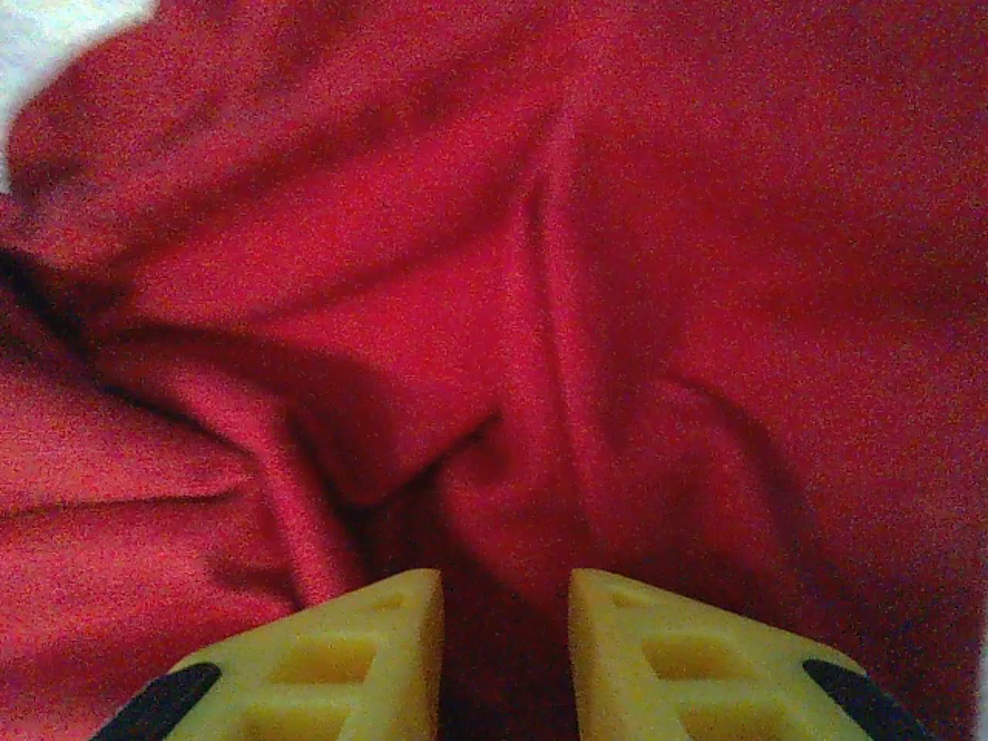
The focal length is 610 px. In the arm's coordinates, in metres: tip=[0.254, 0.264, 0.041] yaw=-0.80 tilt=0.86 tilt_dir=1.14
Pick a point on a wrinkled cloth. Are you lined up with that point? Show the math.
Wrinkled cloth: at (595, 253)
Spot straight below the gripper: (524, 599)
Error right in the picture ≈ 0.018 m
Error up in the picture ≈ 0.055 m
Picture right, in the arm's axes = (cos(yaw), sin(yaw)) = (cos(-0.80), sin(-0.80)) = (0.697, -0.717)
Picture up, in the arm's axes = (-sin(yaw), cos(yaw)) = (0.717, 0.697)
Move = error right · picture right + error up · picture up = 0.018 · (0.697, -0.717) + 0.055 · (0.717, 0.697) = (0.052, 0.025) m
Goal = tip + move = (0.254, 0.264) + (0.052, 0.025) = (0.306, 0.289) m
Distance to move = √(0.052² + 0.025²) = 0.058 m
Lined up (within 0.02 m)? 0.058 ≥ 0.02, so no
